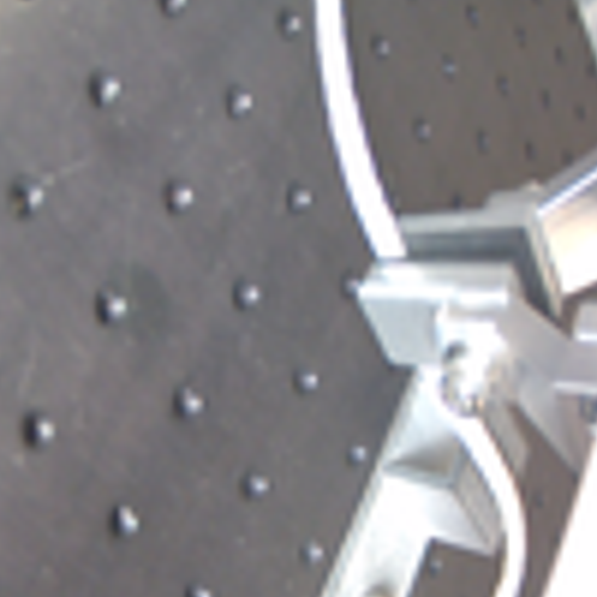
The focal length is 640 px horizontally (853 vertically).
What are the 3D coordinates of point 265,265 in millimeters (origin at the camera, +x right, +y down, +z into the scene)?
(-8, -6, 153)

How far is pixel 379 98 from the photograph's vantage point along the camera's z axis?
0.181 meters

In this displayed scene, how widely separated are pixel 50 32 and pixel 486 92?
0.507 ft

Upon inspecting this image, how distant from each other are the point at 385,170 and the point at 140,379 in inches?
3.43

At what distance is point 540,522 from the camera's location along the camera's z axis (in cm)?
24.2

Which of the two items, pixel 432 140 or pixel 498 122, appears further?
pixel 498 122

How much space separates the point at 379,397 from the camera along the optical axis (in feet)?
0.584

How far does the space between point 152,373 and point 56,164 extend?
3.9cm

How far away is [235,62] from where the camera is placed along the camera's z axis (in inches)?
5.82

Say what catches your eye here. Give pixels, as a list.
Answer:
- cable (337, 86)

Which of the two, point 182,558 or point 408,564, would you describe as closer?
point 182,558

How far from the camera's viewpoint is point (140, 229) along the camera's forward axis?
0.132 meters

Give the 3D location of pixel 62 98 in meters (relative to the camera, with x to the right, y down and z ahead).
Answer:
(-0.048, -0.031, 0.121)

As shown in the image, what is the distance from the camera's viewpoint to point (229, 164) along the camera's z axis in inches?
5.77

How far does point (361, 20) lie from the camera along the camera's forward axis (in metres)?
0.177

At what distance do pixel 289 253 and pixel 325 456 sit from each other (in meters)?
0.041

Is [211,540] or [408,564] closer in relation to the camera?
[211,540]

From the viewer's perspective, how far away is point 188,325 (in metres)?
0.139
